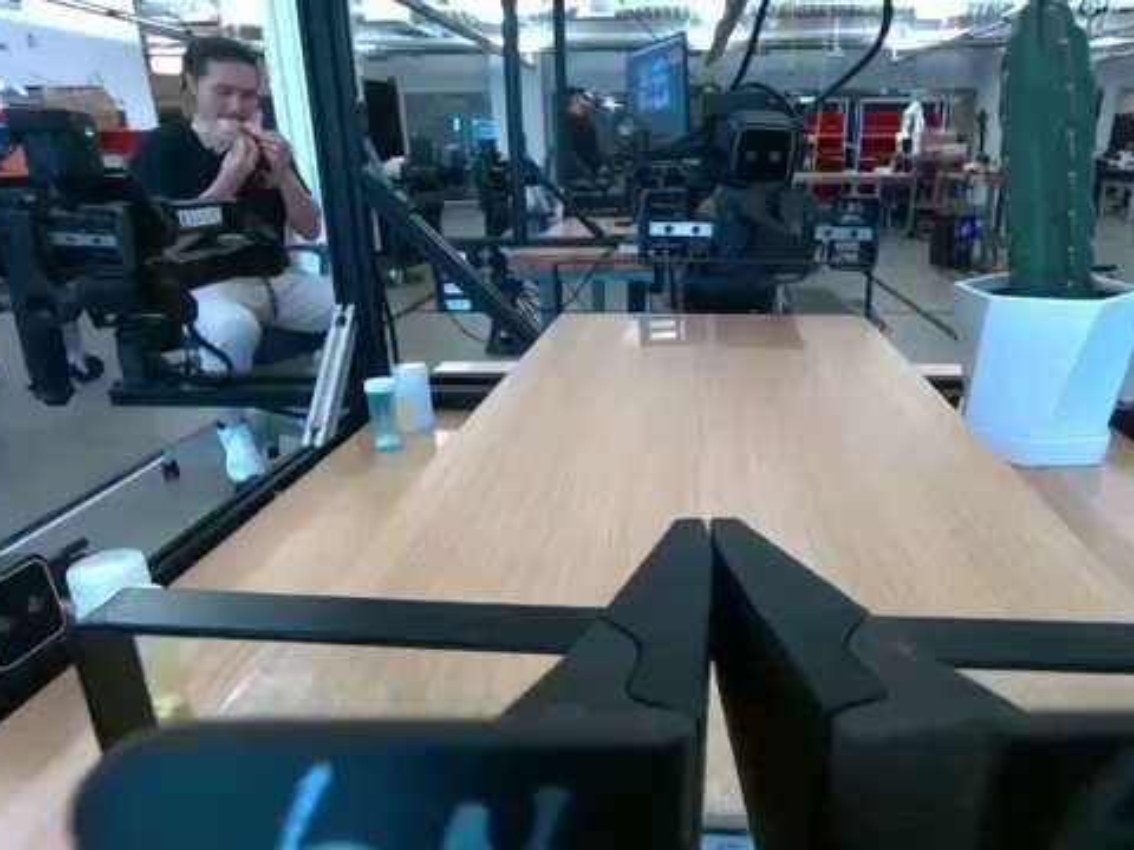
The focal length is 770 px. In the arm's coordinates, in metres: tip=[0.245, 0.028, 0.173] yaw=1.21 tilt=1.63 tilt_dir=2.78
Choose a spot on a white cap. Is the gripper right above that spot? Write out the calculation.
White cap: pixel (114, 570)
Spot straight below the gripper: (721, 794)
Gap right in the image ≈ -0.270 m
Gap up in the image ≈ 0.228 m
Image right, in the arm's axes = (cos(yaw), sin(yaw)) = (cos(1.21), sin(1.21)) = (0.353, 0.936)
Image up, in the arm's axes = (-sin(yaw), cos(yaw)) = (-0.936, 0.353)
Move = gap right · image right + gap up · image up = -0.270 · (0.353, 0.936) + 0.228 · (-0.936, 0.353) = (-0.309, -0.172) m
New position = tip + move = (0.245, 0.028) + (-0.309, -0.172) = (-0.064, -0.144) m
Distance to move = √((-0.309)² + (-0.172)²) = 0.354 m
Lined up (within 0.02 m)? 0.354 ≥ 0.02, so no
